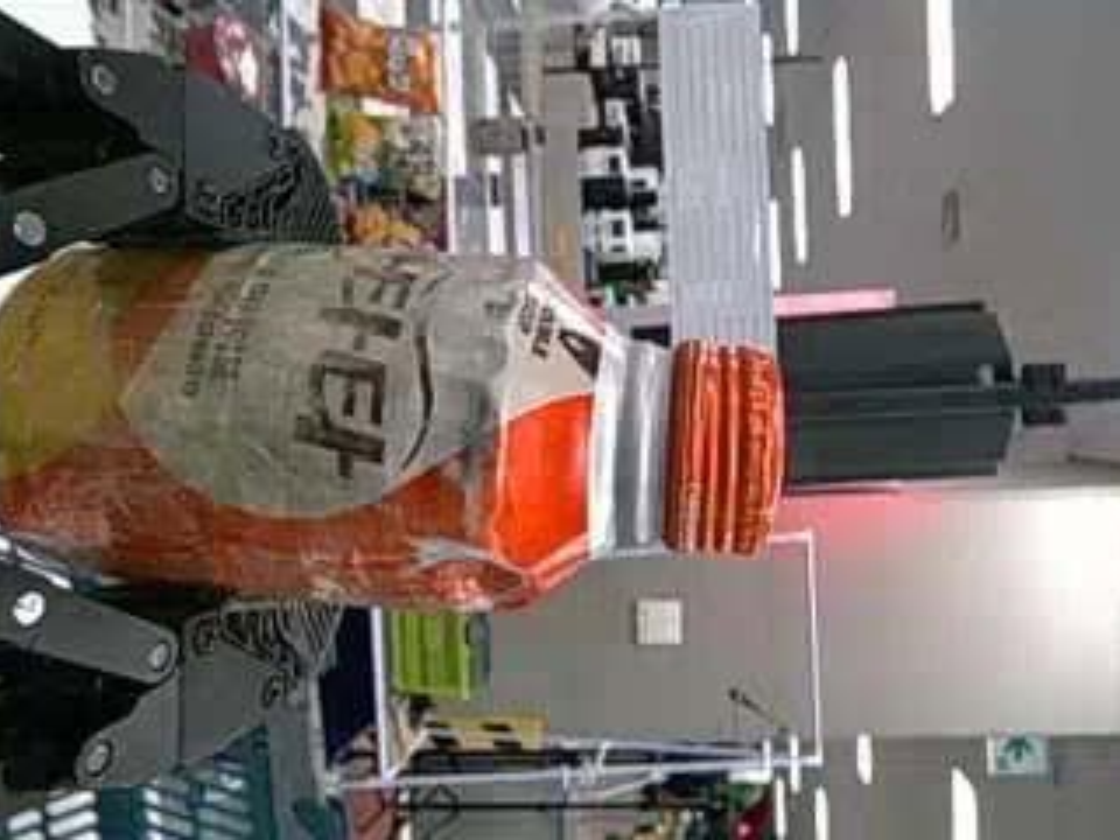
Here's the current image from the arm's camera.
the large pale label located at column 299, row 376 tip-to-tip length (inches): 3.1
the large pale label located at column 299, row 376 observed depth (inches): 4.9
